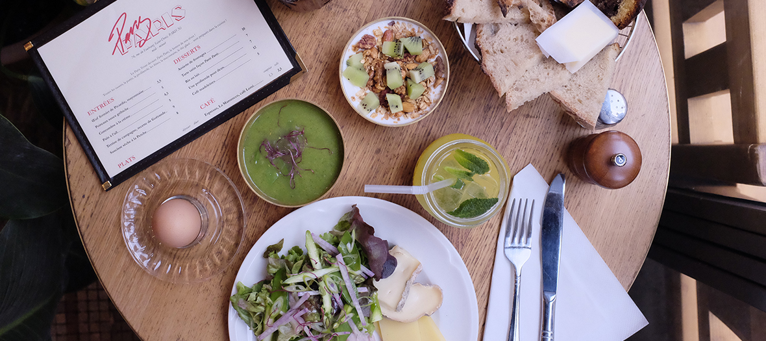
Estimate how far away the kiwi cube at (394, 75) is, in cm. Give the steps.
Endpoints: (391, 62), (395, 88)
Actual span: about 2.7 cm
Span in pixels = sqrt((395 - 391)^2 + (88 - 62)^2) = 26 px
Focal length: about 560 px
Depth = focal length * actual span / span in pixels = 560 * 2.7 / 26 = 58.2 cm
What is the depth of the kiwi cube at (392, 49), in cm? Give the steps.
Endpoints: (382, 48), (403, 48)
Actual span: about 2.1 cm
Span in pixels = 403 - 382 = 21 px
Depth = focal length * actual span / span in pixels = 560 * 2.1 / 21 = 56.0 cm
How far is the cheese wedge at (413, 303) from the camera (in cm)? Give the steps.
Endpoints: (381, 309), (443, 296)
Actual span: about 6.4 cm
Span in pixels = sqrt((443 - 381)^2 + (309 - 296)^2) = 63 px
Depth = focal length * actual span / span in pixels = 560 * 6.4 / 63 = 56.9 cm
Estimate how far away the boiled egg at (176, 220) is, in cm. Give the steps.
Endpoints: (151, 223), (201, 223)
Actual span: about 4.9 cm
Span in pixels = 201 - 151 = 50 px
Depth = focal length * actual span / span in pixels = 560 * 4.9 / 50 = 54.9 cm
